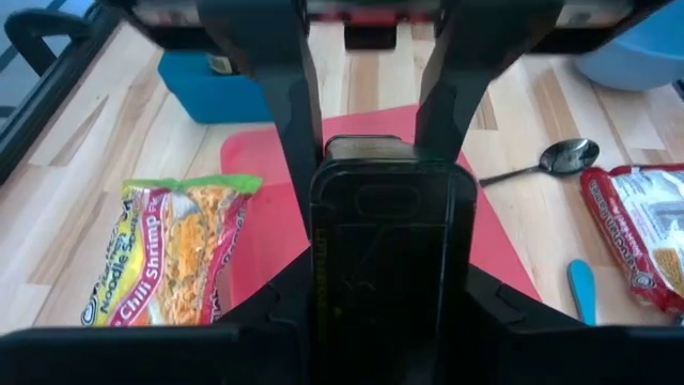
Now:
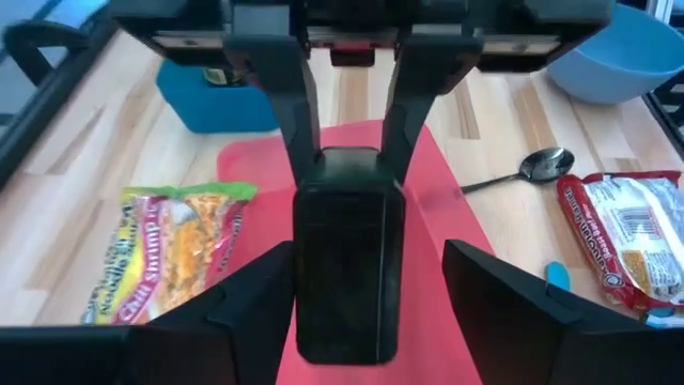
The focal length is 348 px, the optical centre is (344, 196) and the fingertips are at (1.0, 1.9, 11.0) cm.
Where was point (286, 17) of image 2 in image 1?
out of view
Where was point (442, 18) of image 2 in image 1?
out of view
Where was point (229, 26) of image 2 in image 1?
out of view
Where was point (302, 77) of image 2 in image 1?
[299, 51]
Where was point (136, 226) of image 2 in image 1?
[136, 220]
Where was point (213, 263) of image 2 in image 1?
[215, 260]
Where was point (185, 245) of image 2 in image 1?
[186, 240]
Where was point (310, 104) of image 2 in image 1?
[308, 83]
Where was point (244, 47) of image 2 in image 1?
[222, 10]
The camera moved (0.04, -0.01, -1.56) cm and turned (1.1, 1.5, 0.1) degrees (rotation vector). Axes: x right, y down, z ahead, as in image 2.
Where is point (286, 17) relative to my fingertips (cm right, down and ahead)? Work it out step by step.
Same point in image 1: out of view, so can't triangulate
Depth by eye: about 12.5 cm
Right of the camera = (x - centre x) * depth / focal length = (286 - 344) * 12.5 / 348 = -2.1 cm
Down from the camera = (y - centre y) * depth / focal length = (17 - 196) * 12.5 / 348 = -6.4 cm
From the fingertips = (right, down, depth) - fingertips = (-2.1, -6.4, 12.5) - (1.0, 1.9, 11.0) = (-3.1, -8.3, 1.5) cm
Would the fingertips close on that exact spot? no
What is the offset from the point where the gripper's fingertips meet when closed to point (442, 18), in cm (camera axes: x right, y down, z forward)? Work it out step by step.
Same point in image 1: out of view, so can't triangulate
Depth by eye: about 13.2 cm
Right of the camera = (x - centre x) * depth / focal length = (442 - 344) * 13.2 / 348 = 3.7 cm
Down from the camera = (y - centre y) * depth / focal length = (18 - 196) * 13.2 / 348 = -6.8 cm
From the fingertips = (right, down, depth) - fingertips = (3.7, -6.8, 13.2) - (1.0, 1.9, 11.0) = (2.7, -8.7, 2.2) cm
Would the fingertips close on that exact spot? no
